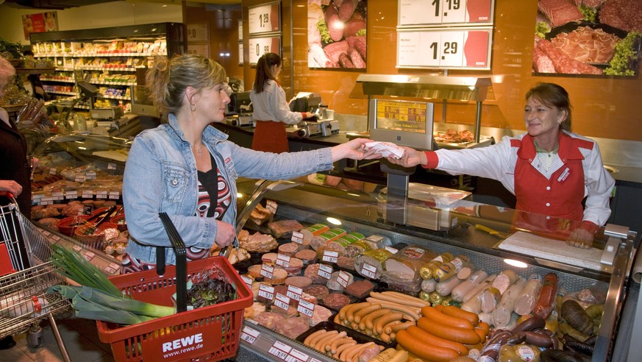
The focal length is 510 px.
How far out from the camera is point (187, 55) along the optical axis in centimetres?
213

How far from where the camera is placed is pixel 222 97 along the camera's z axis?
7.18 feet

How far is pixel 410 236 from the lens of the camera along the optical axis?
8.99 ft

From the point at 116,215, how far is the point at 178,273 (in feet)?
8.81

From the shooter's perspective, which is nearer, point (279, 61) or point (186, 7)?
point (279, 61)

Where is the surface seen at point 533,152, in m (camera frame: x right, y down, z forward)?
(1.25, -0.17, 2.99)

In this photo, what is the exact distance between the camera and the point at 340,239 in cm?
292

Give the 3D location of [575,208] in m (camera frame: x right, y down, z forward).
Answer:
(1.50, 0.16, 2.98)

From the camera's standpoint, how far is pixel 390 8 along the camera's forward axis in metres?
7.23

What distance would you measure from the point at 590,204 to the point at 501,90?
148 inches

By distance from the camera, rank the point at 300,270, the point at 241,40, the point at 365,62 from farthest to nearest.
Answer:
the point at 241,40
the point at 365,62
the point at 300,270

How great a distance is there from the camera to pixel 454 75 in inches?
267

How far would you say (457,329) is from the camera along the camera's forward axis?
2068 millimetres

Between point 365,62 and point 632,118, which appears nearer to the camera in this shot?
point 632,118

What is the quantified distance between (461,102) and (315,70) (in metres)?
2.73

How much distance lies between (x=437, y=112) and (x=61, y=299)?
18.3 ft

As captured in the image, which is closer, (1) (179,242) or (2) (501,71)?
(1) (179,242)

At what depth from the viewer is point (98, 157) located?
17.2ft

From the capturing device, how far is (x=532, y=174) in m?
2.98

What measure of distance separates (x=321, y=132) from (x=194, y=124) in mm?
5057

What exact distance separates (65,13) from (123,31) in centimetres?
413

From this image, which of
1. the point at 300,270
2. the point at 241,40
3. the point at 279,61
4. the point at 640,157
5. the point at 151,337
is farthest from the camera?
the point at 241,40

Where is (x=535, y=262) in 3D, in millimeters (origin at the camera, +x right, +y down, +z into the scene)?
(973, 368, 2293)
